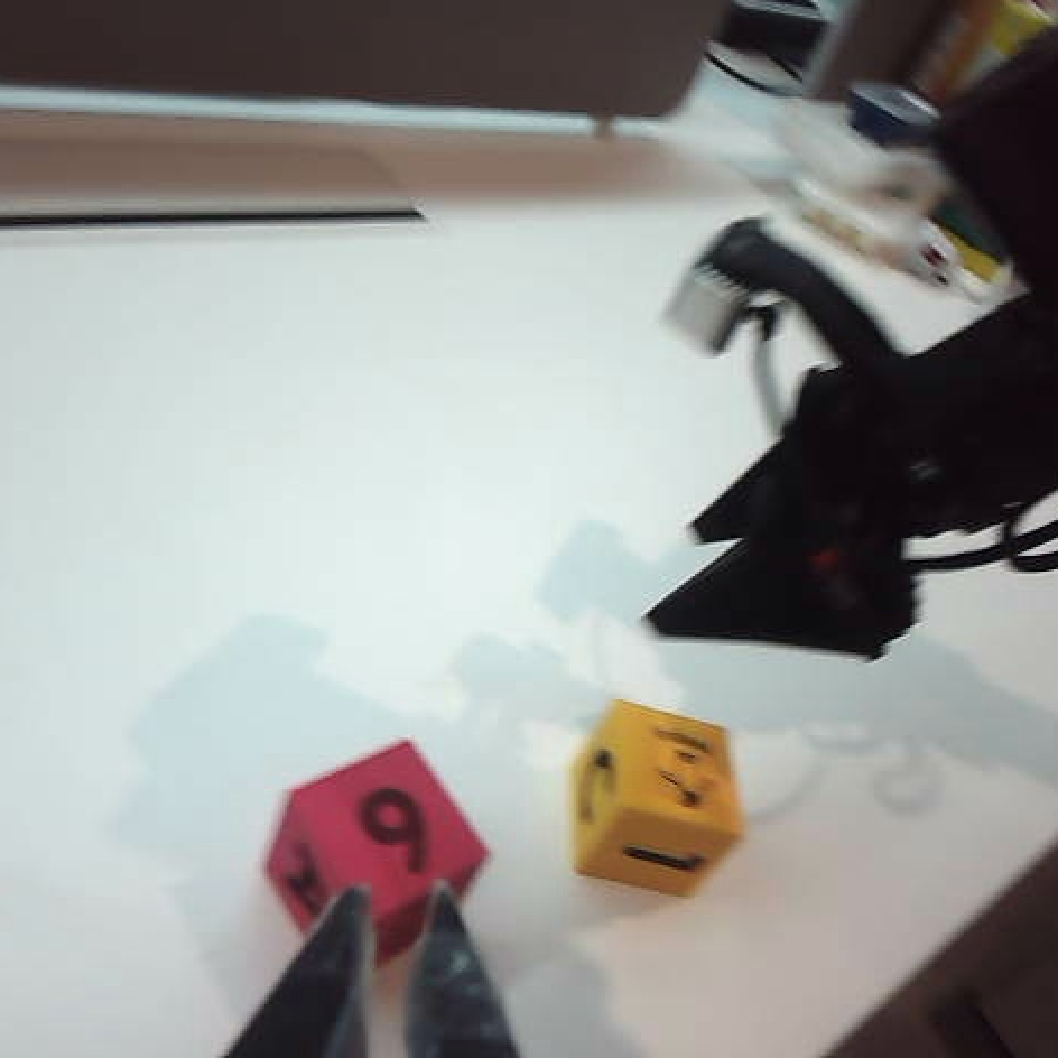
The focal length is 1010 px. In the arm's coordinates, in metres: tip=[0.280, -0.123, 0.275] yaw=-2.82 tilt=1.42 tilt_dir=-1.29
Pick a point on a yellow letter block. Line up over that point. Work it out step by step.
Yellow letter block: pixel (655, 790)
Spot straight below the gripper: below the picture
Offset right in the picture ≈ 0.127 m
Offset up in the picture ≈ 0.189 m
Picture right, in the arm's axes = (cos(yaw), sin(yaw)) = (cos(-2.82), sin(-2.82)) = (-0.949, -0.316)
Picture up, in the arm's axes = (-sin(yaw), cos(yaw)) = (0.316, -0.949)
Move = offset right × picture right + offset up × picture up = 0.127 × (-0.949, -0.316) + 0.189 × (0.316, -0.949) = (-0.061, -0.219) m
Goal = tip + move = (0.280, -0.123) + (-0.061, -0.219) = (0.219, -0.342) m
Length of the move = √((-0.061)² + (-0.219)²) = 0.227 m
Lined up before moving (within 0.02 m)? 0.227 ≥ 0.02, so no
